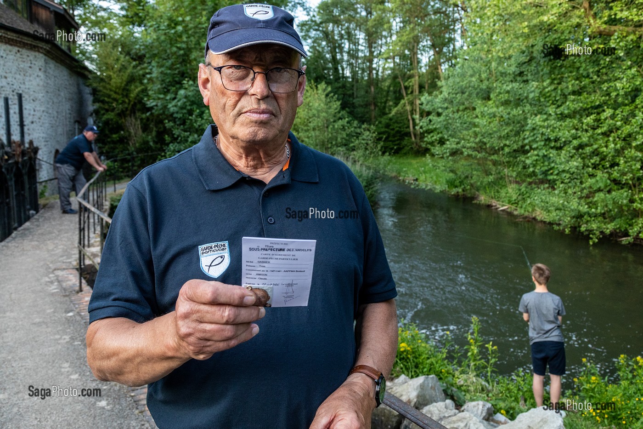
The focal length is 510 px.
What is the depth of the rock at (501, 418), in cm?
521.5
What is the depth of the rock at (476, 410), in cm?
500.8
